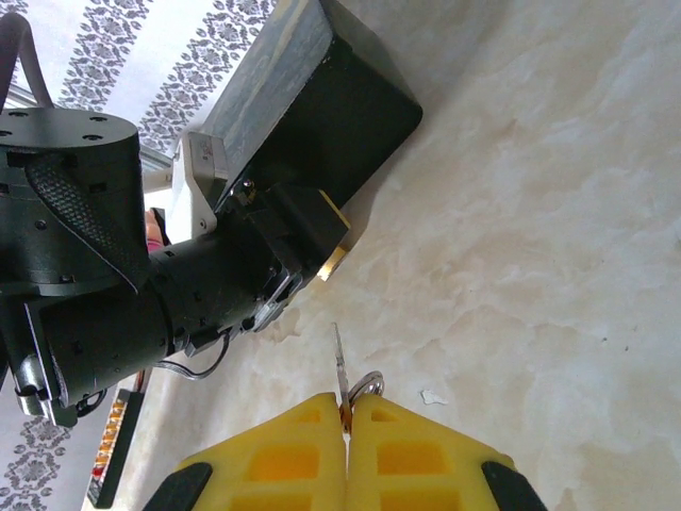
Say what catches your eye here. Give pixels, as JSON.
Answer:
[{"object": "key", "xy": [338, 363]}]

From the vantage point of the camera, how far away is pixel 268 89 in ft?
0.999

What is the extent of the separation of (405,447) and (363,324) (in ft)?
0.669

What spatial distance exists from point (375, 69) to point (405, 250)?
0.380 ft

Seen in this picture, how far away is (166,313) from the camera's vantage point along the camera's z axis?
0.202 metres

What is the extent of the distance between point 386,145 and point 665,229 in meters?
0.182

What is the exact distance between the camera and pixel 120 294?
188 mm

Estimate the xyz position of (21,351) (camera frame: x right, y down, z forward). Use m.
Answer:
(-0.135, 0.039, 0.175)

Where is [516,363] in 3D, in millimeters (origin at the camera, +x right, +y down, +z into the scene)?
(79, 46, 187)

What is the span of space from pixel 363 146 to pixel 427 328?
5.38 inches

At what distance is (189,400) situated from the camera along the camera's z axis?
0.451 metres

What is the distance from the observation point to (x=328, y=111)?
0.268 meters

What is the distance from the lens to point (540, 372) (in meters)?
0.177

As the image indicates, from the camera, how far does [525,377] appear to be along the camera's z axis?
182 millimetres

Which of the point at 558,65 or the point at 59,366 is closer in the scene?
the point at 59,366

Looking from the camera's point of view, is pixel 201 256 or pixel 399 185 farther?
pixel 399 185

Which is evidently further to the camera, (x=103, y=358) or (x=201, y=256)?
(x=201, y=256)

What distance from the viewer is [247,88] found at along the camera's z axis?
1.164 ft
